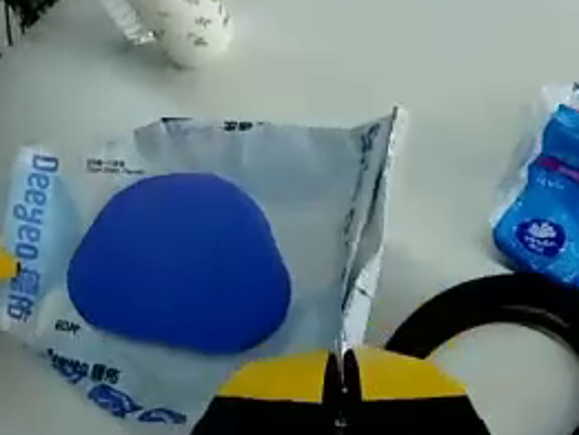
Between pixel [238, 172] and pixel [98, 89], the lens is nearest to pixel [238, 172].
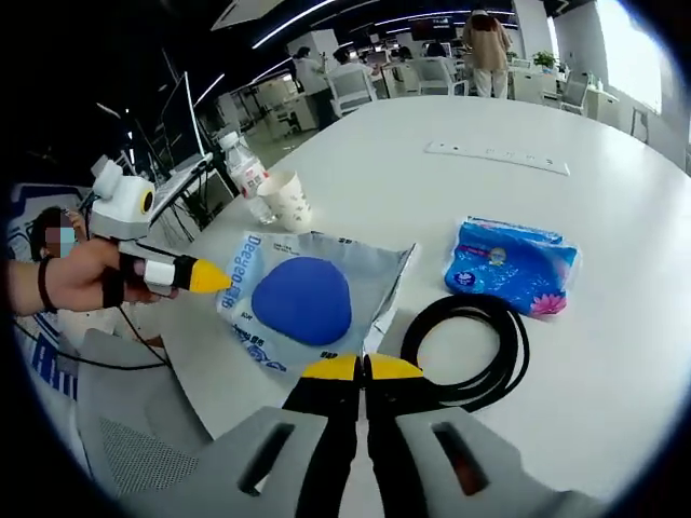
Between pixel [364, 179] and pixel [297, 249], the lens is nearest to pixel [297, 249].
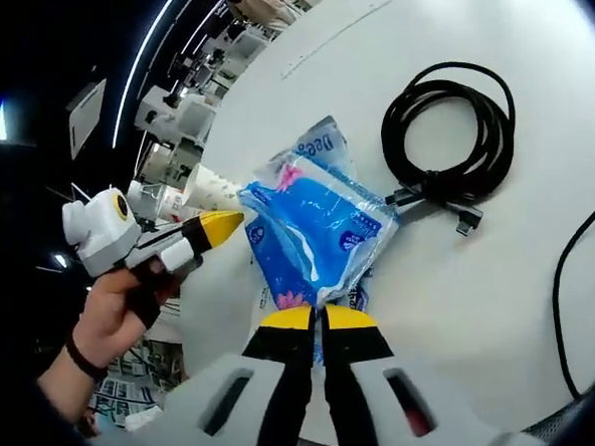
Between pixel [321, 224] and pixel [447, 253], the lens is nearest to pixel [447, 253].
